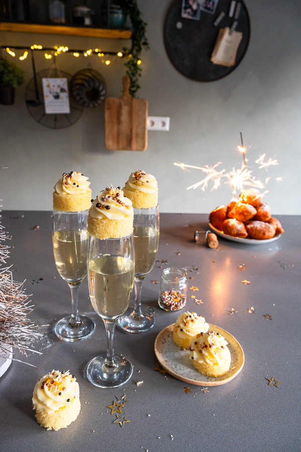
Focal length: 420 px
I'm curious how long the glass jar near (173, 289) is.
7.3 centimetres
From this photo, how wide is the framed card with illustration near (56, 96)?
10.0 centimetres
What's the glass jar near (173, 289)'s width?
4.5 centimetres
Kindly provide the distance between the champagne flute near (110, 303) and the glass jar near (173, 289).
19.5 centimetres
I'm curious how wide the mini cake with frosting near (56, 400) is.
5.6 centimetres
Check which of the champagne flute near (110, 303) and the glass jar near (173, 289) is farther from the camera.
The glass jar
